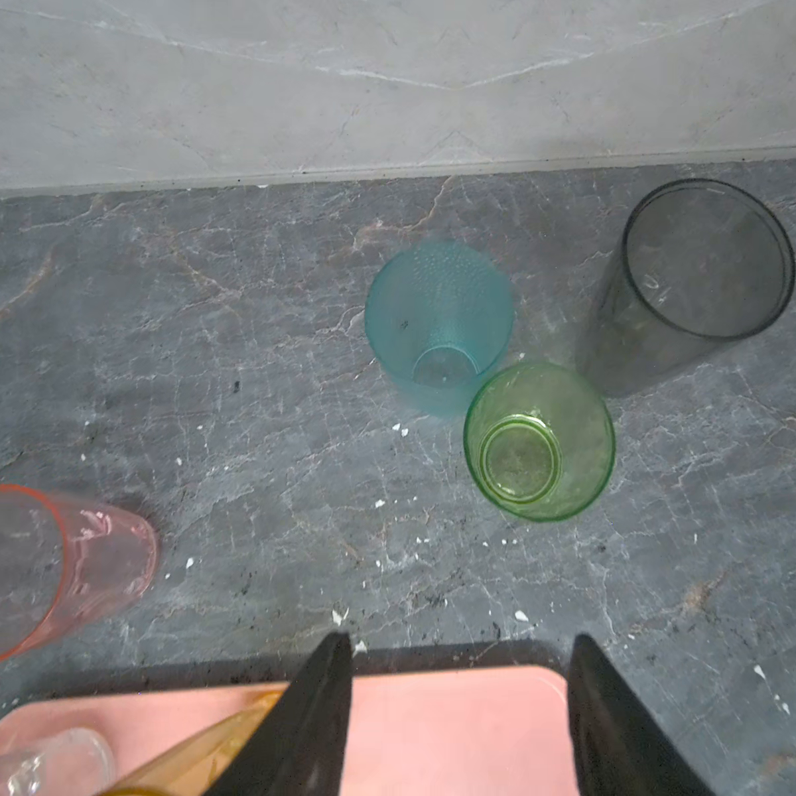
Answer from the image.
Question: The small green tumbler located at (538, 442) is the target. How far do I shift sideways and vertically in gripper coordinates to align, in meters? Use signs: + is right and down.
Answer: (0.063, 0.091)

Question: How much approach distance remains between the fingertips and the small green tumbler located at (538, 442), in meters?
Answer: 0.224

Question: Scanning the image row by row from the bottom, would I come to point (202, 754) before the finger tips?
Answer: yes

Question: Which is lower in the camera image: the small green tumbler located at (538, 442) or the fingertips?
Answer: the fingertips

